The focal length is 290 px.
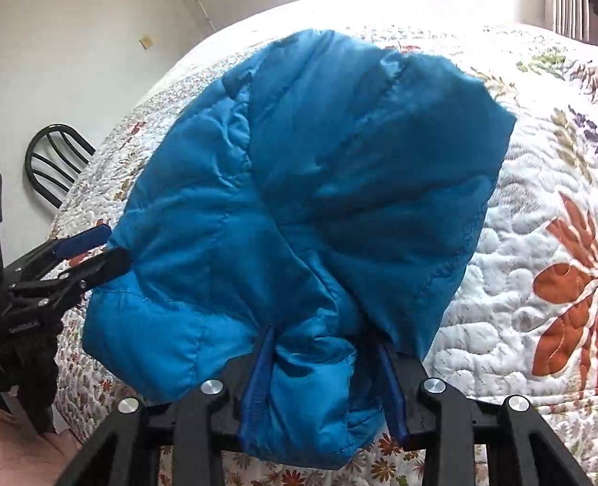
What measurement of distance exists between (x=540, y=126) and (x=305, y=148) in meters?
0.235

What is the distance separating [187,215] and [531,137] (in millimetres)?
270

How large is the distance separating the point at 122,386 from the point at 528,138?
0.416 metres

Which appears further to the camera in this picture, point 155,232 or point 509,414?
point 155,232

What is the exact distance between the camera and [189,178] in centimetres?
15.5

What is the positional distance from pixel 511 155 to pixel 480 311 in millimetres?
129

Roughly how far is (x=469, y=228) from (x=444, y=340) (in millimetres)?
78

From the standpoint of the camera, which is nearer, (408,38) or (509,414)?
(509,414)

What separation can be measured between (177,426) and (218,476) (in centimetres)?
1.7

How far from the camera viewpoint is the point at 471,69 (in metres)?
0.257

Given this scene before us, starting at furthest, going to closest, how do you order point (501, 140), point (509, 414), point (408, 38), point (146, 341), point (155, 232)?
point (408, 38) → point (155, 232) → point (146, 341) → point (501, 140) → point (509, 414)

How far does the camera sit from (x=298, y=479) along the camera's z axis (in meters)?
0.125

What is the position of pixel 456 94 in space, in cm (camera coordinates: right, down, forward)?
(6.0, -6.0, 9.1)

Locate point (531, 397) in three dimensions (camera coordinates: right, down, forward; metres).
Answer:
(0.129, 0.086, 0.106)

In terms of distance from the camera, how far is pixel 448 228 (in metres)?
0.097

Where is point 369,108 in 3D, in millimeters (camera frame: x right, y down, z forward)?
(30, -60, 115)

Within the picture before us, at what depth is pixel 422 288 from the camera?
10.0 cm

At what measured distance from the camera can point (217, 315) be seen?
5.40 inches

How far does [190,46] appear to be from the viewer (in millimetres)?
1630

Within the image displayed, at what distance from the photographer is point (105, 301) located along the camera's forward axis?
0.473ft

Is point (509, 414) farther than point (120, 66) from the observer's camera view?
No

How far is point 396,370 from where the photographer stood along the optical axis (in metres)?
0.084

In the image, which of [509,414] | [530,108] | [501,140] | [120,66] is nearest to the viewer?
[509,414]
